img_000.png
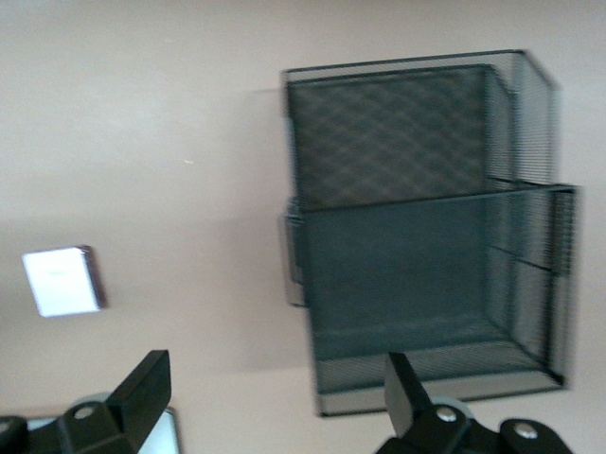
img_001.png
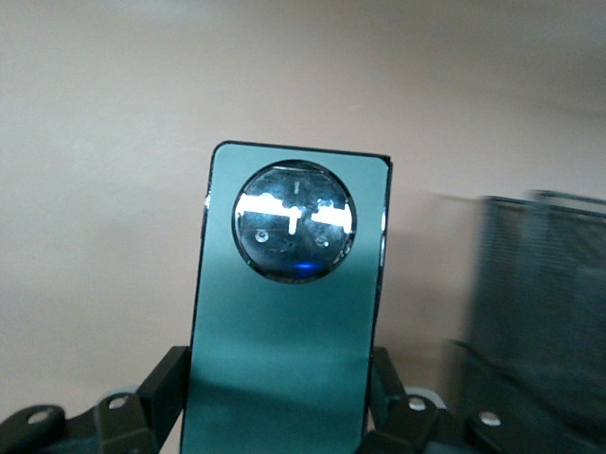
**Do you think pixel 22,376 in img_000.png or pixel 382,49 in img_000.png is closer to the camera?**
pixel 382,49 in img_000.png

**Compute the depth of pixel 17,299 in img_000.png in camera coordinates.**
approx. 47.5 cm

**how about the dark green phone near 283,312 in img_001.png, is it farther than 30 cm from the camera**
no

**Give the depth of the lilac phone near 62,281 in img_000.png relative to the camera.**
approx. 46.0 cm

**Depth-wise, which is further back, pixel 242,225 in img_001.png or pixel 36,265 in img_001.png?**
pixel 36,265 in img_001.png

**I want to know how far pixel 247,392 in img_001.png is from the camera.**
approx. 13.7 cm

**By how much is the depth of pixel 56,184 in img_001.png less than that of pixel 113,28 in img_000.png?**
11.0 cm

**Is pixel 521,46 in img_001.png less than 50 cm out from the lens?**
yes

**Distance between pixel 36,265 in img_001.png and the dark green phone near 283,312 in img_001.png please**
approx. 27.3 cm

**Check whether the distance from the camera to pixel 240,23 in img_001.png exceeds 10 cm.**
yes

